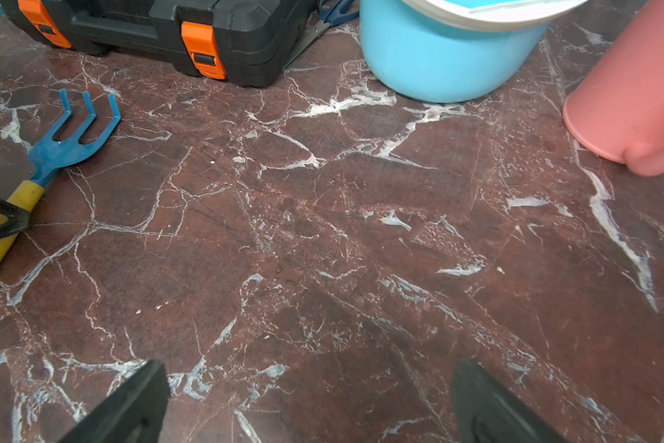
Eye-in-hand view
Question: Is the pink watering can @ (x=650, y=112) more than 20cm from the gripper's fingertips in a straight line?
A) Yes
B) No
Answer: A)

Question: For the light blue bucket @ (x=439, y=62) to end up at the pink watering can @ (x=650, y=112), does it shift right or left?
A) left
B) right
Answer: B)

